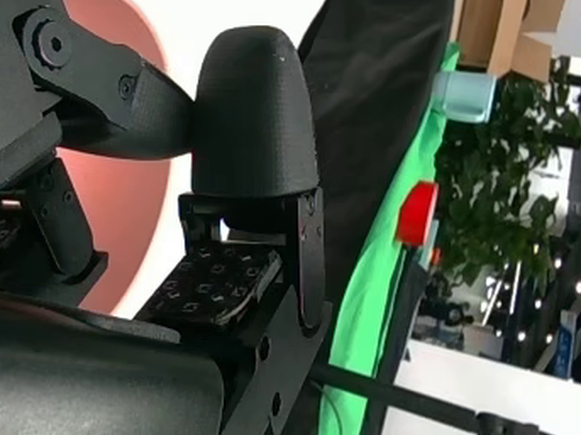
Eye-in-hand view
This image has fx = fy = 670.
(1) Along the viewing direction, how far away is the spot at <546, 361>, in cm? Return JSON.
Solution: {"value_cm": 551.7}
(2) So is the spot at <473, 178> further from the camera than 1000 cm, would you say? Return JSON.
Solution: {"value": false}
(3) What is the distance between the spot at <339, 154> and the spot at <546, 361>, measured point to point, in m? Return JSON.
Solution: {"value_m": 5.079}
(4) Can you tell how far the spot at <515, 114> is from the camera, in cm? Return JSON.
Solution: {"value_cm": 404.9}
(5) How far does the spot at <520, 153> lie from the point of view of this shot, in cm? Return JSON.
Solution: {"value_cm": 407.6}
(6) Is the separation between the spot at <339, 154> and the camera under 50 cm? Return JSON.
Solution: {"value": false}
